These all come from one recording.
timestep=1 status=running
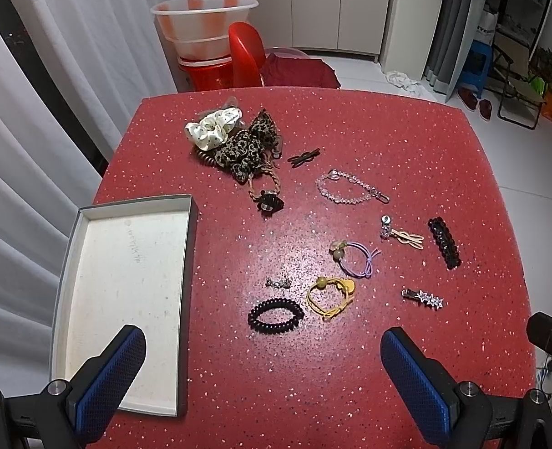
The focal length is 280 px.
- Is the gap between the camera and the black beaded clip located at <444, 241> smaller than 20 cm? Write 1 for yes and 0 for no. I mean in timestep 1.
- 0
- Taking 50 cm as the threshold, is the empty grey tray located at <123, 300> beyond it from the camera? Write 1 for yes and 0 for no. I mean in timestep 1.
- 0
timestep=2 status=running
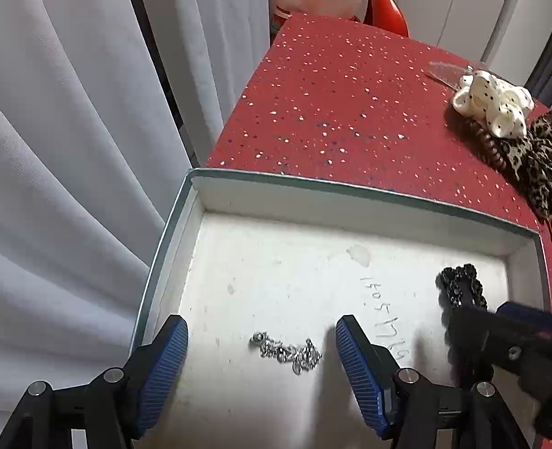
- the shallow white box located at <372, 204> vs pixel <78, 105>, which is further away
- It would be pixel <78, 105>.
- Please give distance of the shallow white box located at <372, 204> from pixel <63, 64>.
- Just about 26.8 cm.
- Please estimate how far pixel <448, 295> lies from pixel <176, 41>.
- Looks like 48.9 cm.
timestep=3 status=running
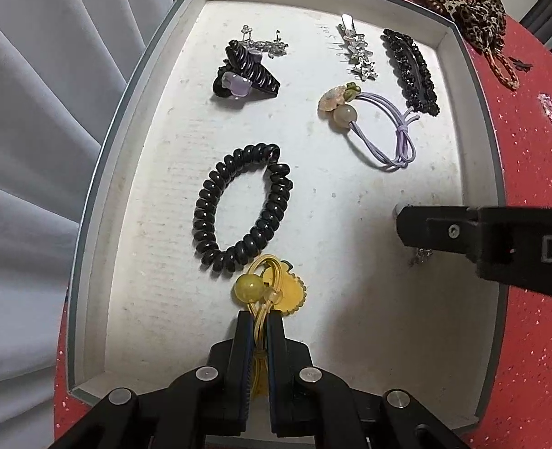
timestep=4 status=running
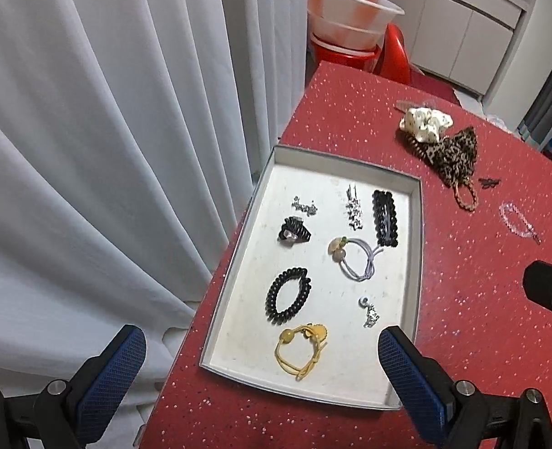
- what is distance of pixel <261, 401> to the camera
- Estimated at 24.7 cm.
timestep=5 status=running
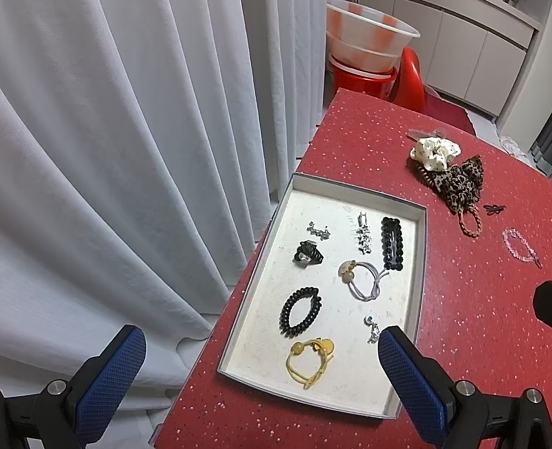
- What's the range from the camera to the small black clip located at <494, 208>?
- 39.7 cm, roughly.
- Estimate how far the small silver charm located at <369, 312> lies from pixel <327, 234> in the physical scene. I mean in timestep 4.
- Roughly 10.6 cm.
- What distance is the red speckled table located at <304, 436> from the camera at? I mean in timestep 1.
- That's 24.8 cm.
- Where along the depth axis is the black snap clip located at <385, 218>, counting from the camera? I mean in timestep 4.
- Approximately 33.7 cm.
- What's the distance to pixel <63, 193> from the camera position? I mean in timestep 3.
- Close to 30.6 cm.
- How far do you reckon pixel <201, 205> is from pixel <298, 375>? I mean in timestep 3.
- My estimate is 8.7 cm.
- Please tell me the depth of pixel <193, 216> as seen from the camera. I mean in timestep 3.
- Depth: 13.3 cm.
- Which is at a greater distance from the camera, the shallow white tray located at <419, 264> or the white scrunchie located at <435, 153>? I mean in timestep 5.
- The white scrunchie is the more distant one.
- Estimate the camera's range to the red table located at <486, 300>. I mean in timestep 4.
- Somewhere near 29.0 cm.
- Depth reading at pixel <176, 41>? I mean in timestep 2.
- Its depth is about 37.0 cm.
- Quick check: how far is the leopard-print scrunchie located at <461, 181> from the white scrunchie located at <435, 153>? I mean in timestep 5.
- Around 6.7 cm, point to point.
